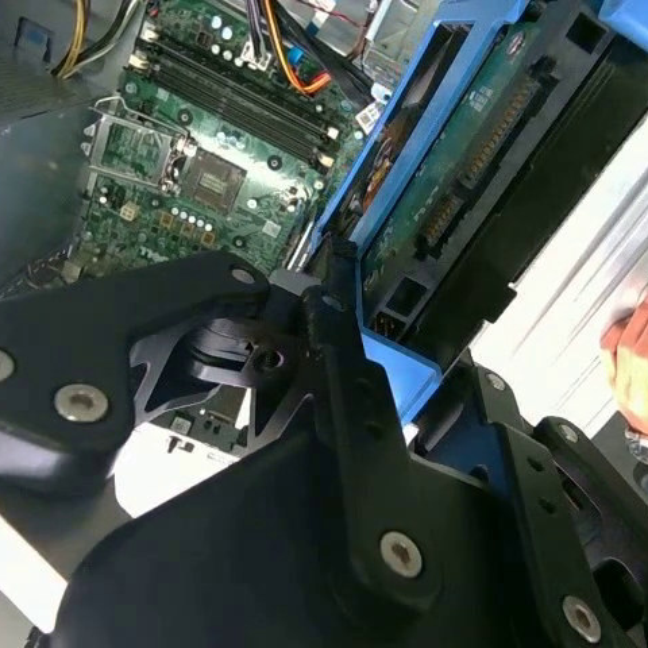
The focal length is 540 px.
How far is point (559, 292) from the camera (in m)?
0.49
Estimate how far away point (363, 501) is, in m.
0.07
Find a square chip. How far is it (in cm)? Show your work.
Location: (212, 182)
Edges: (190, 170), (237, 193)
Span in pixels = sqrt((237 - 190)^2 + (193 - 170)^2) = 52 px
Actual span ≈ 4.1 cm
Distance = focal length * actual span / span in pixels = 540 * 4.1 / 52 = 42.6 cm
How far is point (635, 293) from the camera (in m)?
0.49
